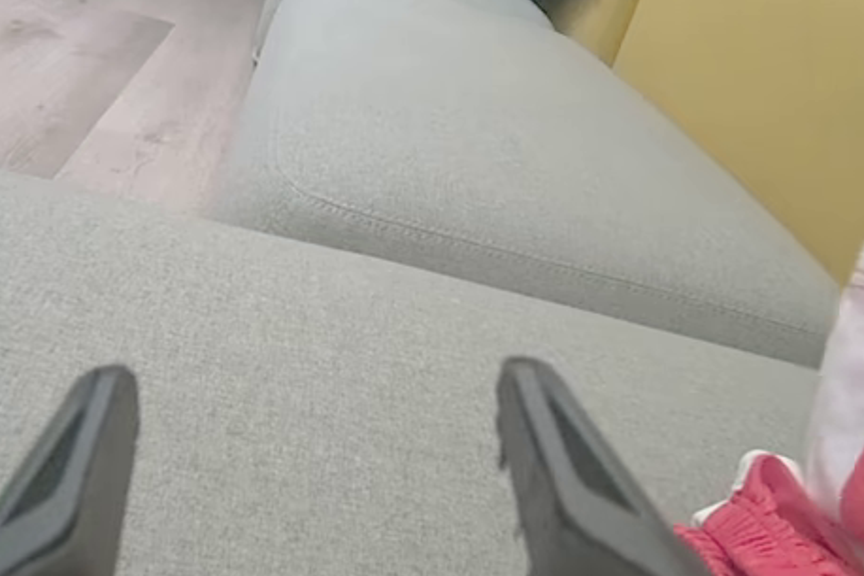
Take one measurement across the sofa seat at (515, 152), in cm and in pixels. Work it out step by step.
Actual size ≈ 53.3 cm
Opposite edges: (251, 87), (767, 214)
Size in pixels = √((767 − 251)² + (214 − 87)²) = 531 px
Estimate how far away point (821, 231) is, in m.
0.947
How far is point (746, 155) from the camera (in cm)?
113.0
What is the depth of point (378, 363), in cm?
40.2
